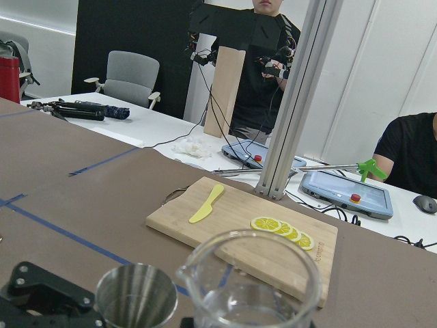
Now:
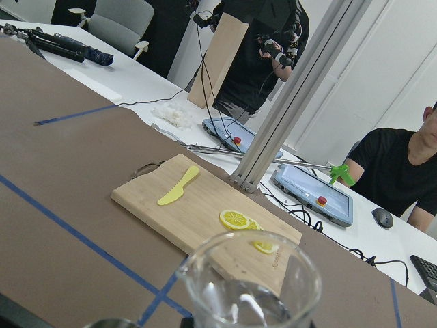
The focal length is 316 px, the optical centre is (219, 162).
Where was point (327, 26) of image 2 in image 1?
[310, 27]
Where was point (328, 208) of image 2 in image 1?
[363, 204]
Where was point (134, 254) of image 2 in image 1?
[175, 269]
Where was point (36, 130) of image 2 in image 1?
[71, 180]
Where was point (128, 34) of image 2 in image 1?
[140, 90]
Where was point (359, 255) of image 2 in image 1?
[405, 242]
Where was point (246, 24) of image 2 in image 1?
[243, 51]
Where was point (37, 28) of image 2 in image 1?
[60, 99]
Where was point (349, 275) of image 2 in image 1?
[396, 260]
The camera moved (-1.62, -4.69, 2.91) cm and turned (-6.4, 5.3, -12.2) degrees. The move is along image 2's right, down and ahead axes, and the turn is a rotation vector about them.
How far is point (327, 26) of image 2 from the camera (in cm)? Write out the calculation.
In image 1: (310, 27)
Lens distortion: small
With the camera's turn undone = (310, 27) rotated by (6.4, -5.3, 12.2) degrees = (314, 8)
Disparity in y = 8 − 26 = -18 px
Pixels from centre = 8 − 162 = -154 px
Depth = (focal length × move down − pixels from centre × move ahead) / disparity = (316 × (-4.69) − (-154) × 2.91) / (-18) = (-1482.04 − (-448.14)) / (-18) = -1033.9 / (-18) = 57.4 cm
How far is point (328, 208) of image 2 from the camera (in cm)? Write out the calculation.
In image 1: (363, 204)
Lens distortion: small
With the camera's turn undone = (363, 204) rotated by (6.4, -5.3, 12.2) degrees = (320, 193)
Disparity in y = 193 − 208 = -15 px
Pixels from centre = 193 − 162 = 31 px
Depth = (focal length × move down − pixels from centre × move ahead) / disparity = (316 × (-4.69) − 31 × 2.91) / (-15) = (-1482.04 − 90.21) / (-15) = -1572.25 / (-15) = 104.8 cm
